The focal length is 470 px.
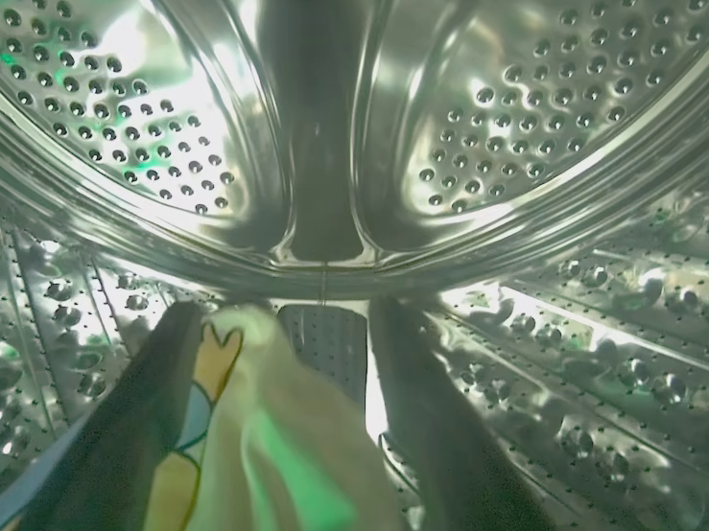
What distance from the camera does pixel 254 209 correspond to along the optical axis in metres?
0.31

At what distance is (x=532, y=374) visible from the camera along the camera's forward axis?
264mm

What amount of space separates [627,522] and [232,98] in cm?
27.7

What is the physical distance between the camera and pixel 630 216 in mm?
274

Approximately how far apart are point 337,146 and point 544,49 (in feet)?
0.40

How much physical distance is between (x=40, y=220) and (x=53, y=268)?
0.03 meters

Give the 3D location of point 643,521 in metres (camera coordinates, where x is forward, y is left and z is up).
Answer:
(0.203, -0.114, -0.101)

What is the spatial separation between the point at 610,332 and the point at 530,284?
0.176 ft

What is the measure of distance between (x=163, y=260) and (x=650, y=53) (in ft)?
0.99

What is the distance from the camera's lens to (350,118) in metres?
0.27

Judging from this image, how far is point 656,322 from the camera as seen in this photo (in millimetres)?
240

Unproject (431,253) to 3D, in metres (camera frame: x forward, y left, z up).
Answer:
(0.321, -0.050, 0.008)

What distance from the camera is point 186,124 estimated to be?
273mm

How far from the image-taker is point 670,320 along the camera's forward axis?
23.5 centimetres

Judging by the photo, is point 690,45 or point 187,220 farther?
point 187,220

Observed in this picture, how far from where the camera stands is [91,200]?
0.932 feet

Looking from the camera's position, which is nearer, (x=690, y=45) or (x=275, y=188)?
(x=690, y=45)

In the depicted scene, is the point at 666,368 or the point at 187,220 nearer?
the point at 666,368

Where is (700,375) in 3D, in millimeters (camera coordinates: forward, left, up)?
(216, -145, -46)

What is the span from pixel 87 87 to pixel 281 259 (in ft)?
0.55

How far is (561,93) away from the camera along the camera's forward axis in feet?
0.85
